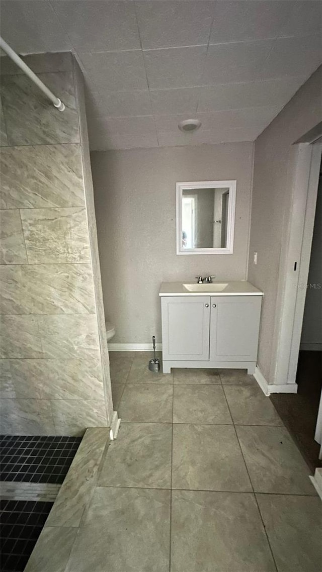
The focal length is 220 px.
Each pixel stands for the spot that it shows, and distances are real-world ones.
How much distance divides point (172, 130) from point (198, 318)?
5.51 feet

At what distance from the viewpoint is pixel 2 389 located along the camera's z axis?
1480mm

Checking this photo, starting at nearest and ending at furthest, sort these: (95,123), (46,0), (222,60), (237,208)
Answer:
1. (46,0)
2. (222,60)
3. (95,123)
4. (237,208)

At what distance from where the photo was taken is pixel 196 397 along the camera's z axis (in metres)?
1.90

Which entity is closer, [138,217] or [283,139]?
[283,139]

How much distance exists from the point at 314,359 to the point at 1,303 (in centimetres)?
300

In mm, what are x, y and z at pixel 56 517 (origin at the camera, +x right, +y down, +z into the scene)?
(-496, 1103, 1047)

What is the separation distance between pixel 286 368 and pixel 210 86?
83.6 inches

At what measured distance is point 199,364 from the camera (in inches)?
86.1

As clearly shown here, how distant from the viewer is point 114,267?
100 inches

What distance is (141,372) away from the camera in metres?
2.29

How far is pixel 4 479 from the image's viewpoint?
1.31 meters

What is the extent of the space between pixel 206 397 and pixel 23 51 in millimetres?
2519

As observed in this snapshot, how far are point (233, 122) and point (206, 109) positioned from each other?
341 mm

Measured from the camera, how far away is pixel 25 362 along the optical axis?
4.66 feet

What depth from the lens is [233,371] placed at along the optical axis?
2.26 metres

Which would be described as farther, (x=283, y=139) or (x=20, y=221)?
(x=283, y=139)

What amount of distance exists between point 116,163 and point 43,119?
1.24 metres

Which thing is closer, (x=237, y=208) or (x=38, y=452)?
(x=38, y=452)

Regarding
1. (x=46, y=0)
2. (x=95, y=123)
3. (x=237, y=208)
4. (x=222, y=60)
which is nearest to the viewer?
(x=46, y=0)

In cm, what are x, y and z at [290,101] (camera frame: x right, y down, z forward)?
(88, -126, 150)

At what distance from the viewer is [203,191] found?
7.62ft

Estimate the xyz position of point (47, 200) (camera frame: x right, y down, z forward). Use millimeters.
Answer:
(-627, -469, 1213)
